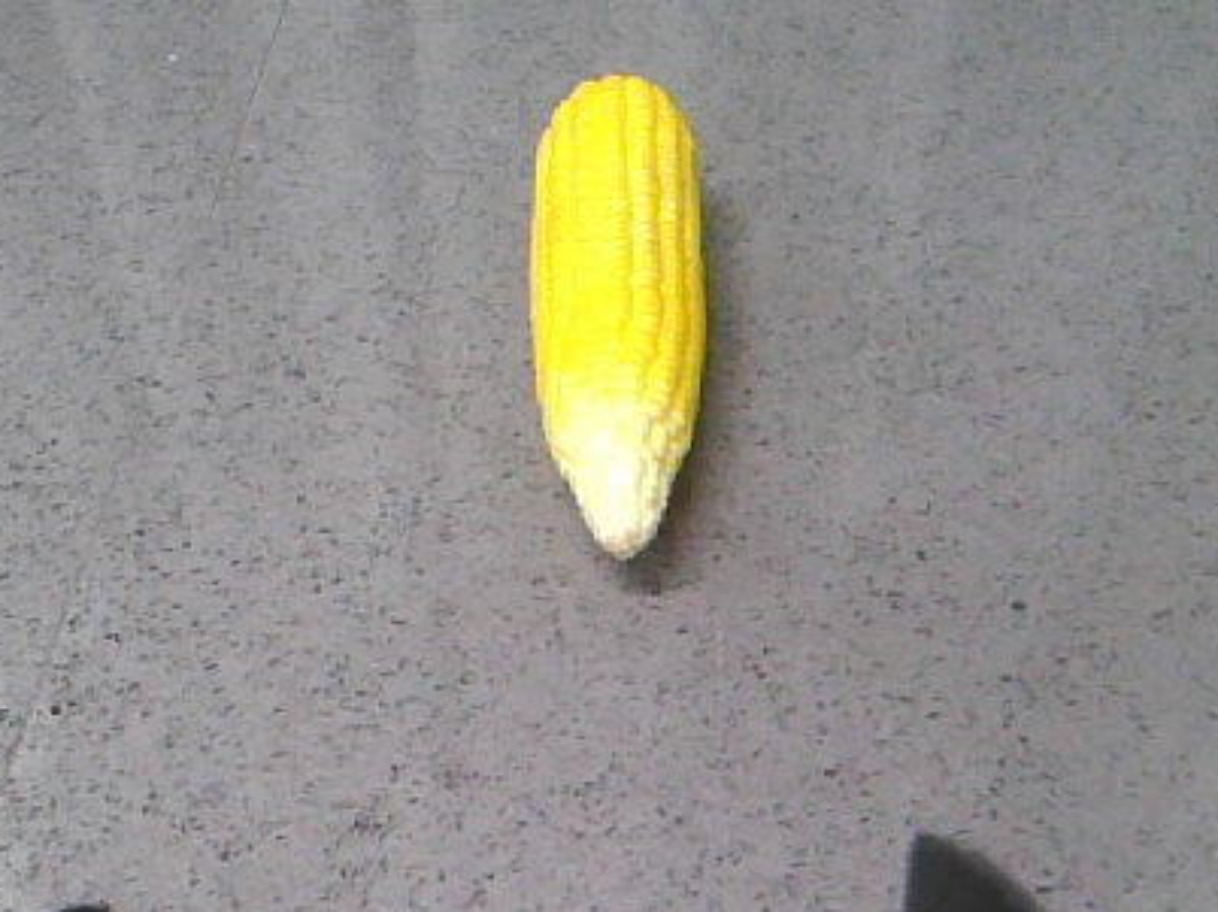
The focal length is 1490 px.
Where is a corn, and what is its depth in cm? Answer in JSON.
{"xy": [616, 207], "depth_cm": 41.0}
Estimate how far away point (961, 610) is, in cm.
36.6
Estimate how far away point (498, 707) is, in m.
0.349
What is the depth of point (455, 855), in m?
0.321
